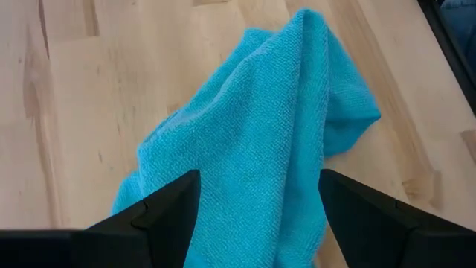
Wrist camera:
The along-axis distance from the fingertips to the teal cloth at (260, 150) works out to 1.9 inches.
